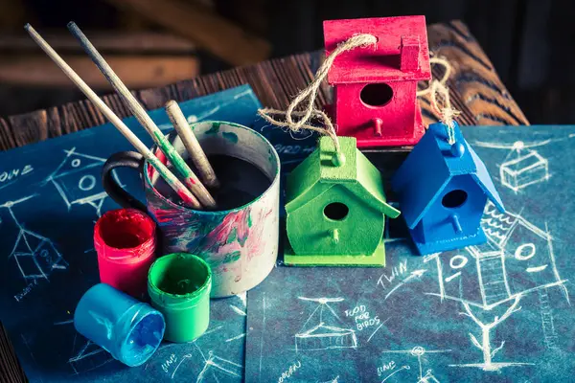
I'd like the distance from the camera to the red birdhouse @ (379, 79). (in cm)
95.6 cm
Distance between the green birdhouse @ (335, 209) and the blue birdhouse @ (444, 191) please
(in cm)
8.1 cm
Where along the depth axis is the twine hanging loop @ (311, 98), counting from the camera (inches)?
36.5 in
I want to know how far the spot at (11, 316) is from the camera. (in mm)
932 mm
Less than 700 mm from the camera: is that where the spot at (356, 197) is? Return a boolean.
false
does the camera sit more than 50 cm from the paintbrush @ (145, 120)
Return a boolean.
true
